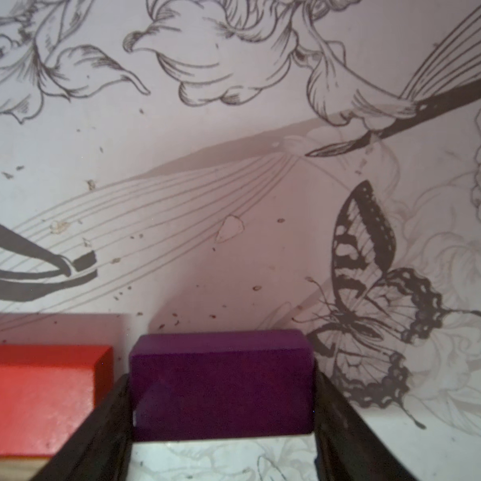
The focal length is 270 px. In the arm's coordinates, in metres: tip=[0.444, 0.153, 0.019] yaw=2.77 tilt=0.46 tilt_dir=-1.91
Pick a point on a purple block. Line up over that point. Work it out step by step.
Purple block: pixel (214, 385)
Going straight down, the gripper lands at: (223, 390)
Gap right in the image: about -0.003 m
Gap up in the image: about 0.007 m
Image right, in the arm's axes = (cos(yaw), sin(yaw)) = (cos(2.77), sin(2.77)) = (-0.932, 0.363)
Image up, in the arm's axes = (-sin(yaw), cos(yaw)) = (-0.363, -0.932)
Move = gap right * image right + gap up * image up = -0.003 * (-0.932, 0.363) + 0.007 * (-0.363, -0.932) = (0.000, -0.008) m
Goal = tip + move = (0.444, 0.153) + (0.000, -0.008) = (0.444, 0.145) m
Length of the move = sqrt(0.000^2 + (-0.008)^2) = 0.008 m
Already lined up (within 0.02 m)? 0.008 < 0.02, so yes
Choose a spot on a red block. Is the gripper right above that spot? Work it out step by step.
Red block: pixel (0, 399)
Going straight down, the gripper lands at: (223, 390)
Gap right in the image: about -0.073 m
Gap up in the image: about 0.000 m
Image right, in the arm's axes = (cos(yaw), sin(yaw)) = (cos(2.77), sin(2.77)) = (-0.932, 0.363)
Image up, in the arm's axes = (-sin(yaw), cos(yaw)) = (-0.363, -0.932)
Move = gap right * image right + gap up * image up = -0.073 * (-0.932, 0.363) + 0.000 * (-0.363, -0.932) = (0.068, -0.026) m
Goal = tip + move = (0.444, 0.153) + (0.068, -0.026) = (0.512, 0.127) m
Length of the move = sqrt(0.068^2 + (-0.026)^2) = 0.073 m
Lined up (within 0.02 m)? 0.073 >= 0.02, so no
